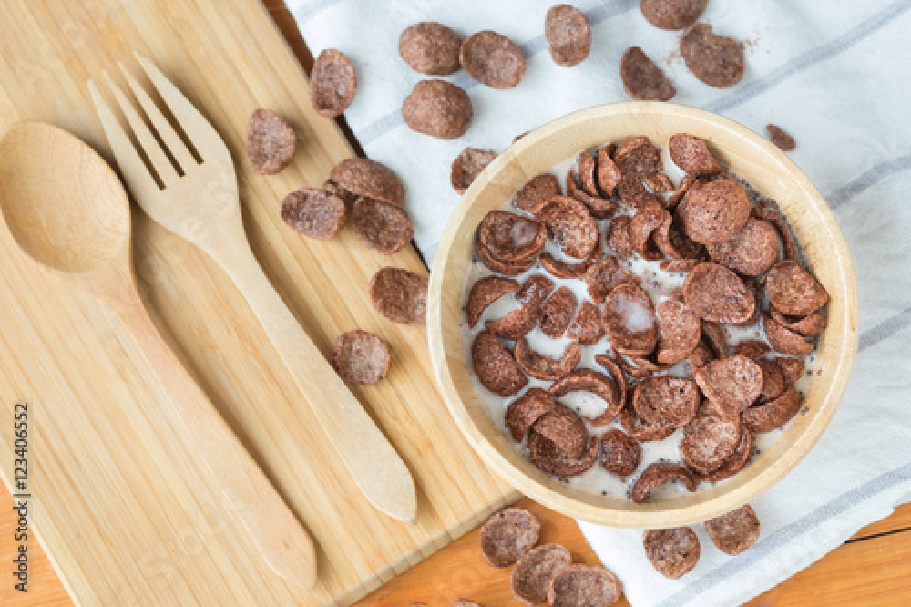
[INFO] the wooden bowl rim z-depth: 418 millimeters
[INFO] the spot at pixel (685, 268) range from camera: 430 millimeters
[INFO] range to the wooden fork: 469 millimeters
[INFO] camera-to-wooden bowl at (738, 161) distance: 426 millimeters
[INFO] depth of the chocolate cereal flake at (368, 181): 465 millimeters
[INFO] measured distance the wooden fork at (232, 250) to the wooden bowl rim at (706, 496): 181 millimeters
